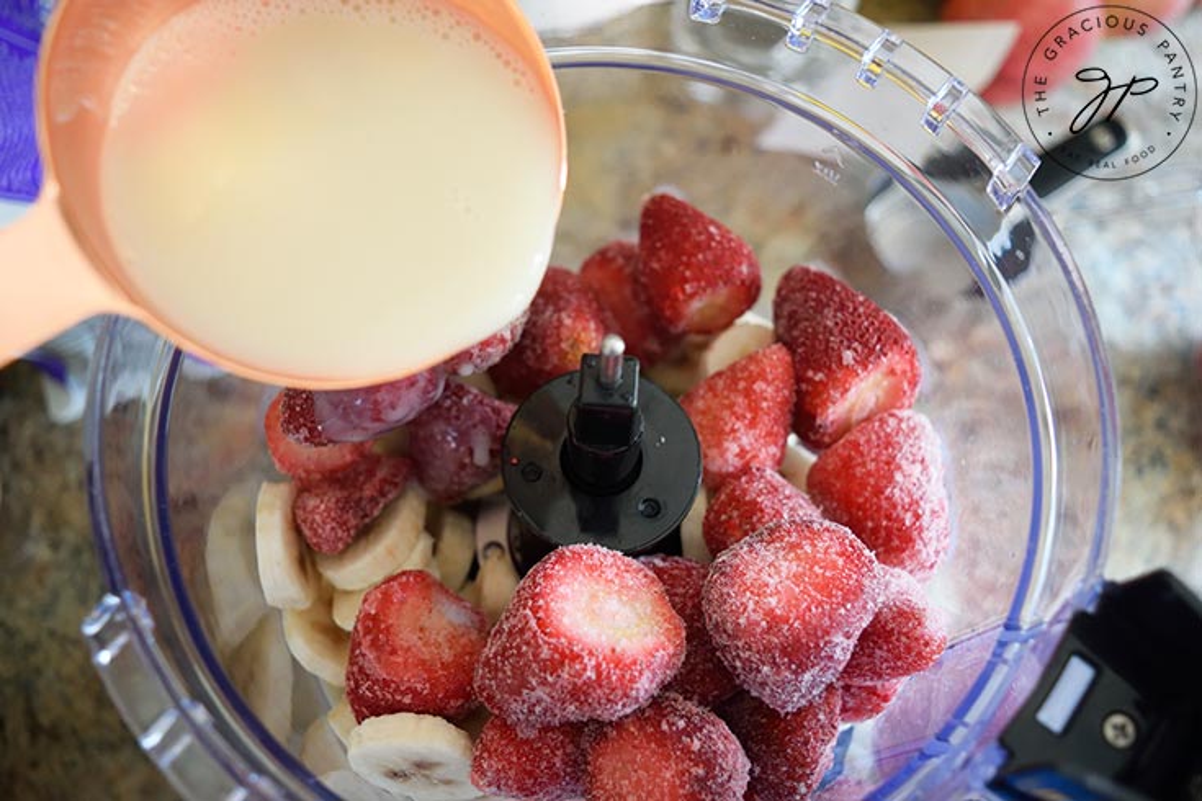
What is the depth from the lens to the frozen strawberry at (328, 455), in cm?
25.2
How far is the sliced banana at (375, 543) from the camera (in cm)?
25.7
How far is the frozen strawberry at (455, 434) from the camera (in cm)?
25.8
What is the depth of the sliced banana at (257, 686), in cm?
24.8
